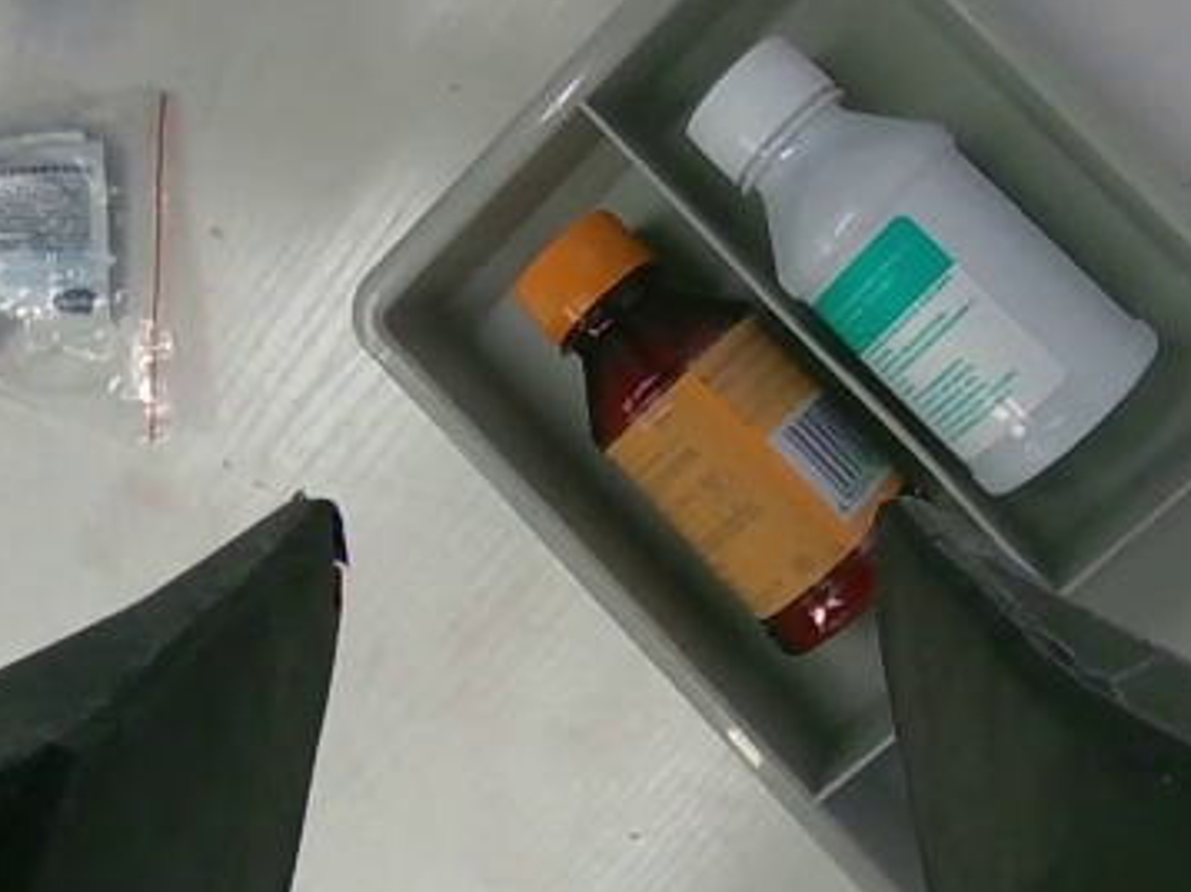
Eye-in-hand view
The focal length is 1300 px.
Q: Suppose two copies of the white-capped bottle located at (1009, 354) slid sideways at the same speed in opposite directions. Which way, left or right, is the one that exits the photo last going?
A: left
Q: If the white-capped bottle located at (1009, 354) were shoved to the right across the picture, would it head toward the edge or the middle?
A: the edge
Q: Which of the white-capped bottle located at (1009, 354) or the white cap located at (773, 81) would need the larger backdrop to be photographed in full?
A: the white-capped bottle
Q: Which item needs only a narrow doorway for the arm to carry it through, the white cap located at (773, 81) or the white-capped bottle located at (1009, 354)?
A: the white cap
